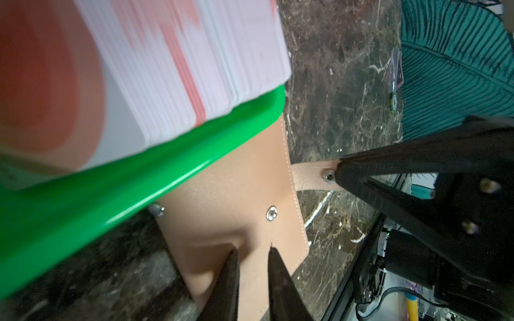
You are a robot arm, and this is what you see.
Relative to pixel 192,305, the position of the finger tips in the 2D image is higher.
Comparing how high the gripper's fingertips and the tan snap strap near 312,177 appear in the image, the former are lower.
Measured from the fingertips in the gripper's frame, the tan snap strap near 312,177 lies 1.5 inches to the right, 1.0 inches up and 1.4 inches forward.
